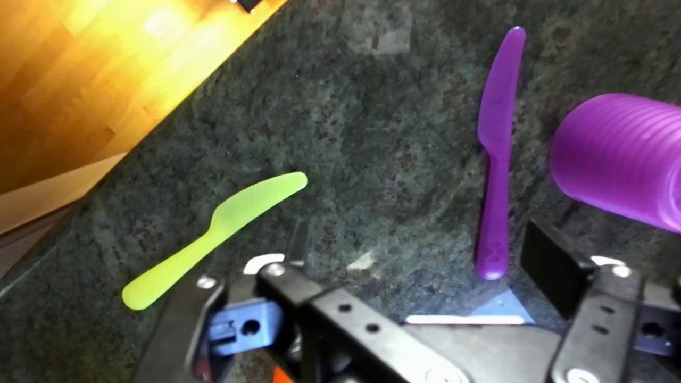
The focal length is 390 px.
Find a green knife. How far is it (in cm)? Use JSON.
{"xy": [263, 194], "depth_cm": 27.9}
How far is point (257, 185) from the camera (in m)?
0.278
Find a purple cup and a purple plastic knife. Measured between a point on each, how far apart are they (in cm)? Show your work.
Purple cup: at (615, 148), depth ≈ 21.3 cm
Purple plastic knife: at (495, 118), depth ≈ 26.1 cm
Offset across the image ≈ 5.3 cm
Depth offset = 26.1 − 21.3 = 4.8 cm
Total distance = √(offset across the image² + depth offset²) = √(5.3² + 4.8²) = 7.2 cm
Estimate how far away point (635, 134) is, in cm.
20.5
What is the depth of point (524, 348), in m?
0.088
